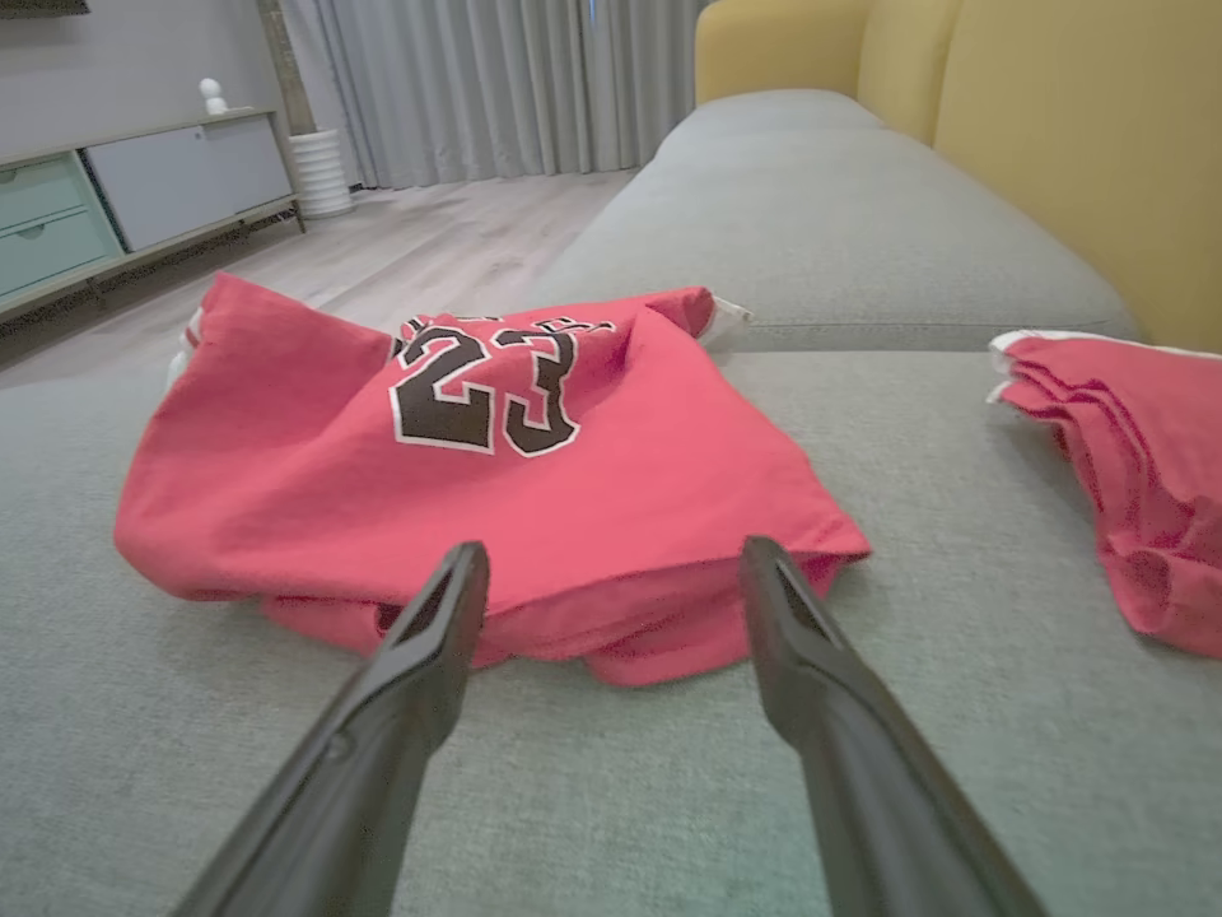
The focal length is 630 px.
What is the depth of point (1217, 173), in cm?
44.7
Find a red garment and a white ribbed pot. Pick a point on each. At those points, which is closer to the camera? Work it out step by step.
Red garment: at (550, 434), depth ~ 29.0 cm
White ribbed pot: at (325, 189), depth ~ 290.2 cm
Compare the depths: 29.0 < 290.2
Closer: red garment
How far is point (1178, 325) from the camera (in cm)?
48.6
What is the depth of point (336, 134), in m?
2.83
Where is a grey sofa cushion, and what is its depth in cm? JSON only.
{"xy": [793, 208], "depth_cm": 68.2}
